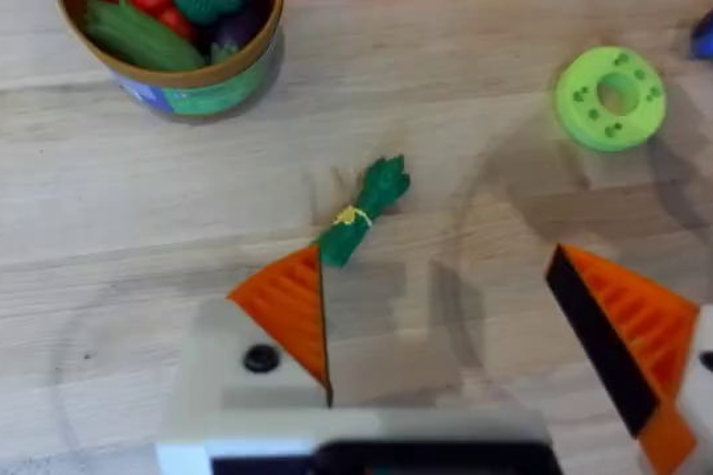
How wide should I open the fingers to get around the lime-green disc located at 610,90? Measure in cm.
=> The real width of the lime-green disc located at 610,90 is roughly 8.8 cm.
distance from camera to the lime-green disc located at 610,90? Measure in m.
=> The distance from the camera to the lime-green disc located at 610,90 is 0.414 m.
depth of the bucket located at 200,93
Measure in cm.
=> The distance between the lens and the bucket located at 200,93 is 31.5 cm.
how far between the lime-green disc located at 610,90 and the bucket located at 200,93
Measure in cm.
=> The lime-green disc located at 610,90 and the bucket located at 200,93 are 34.4 cm apart.
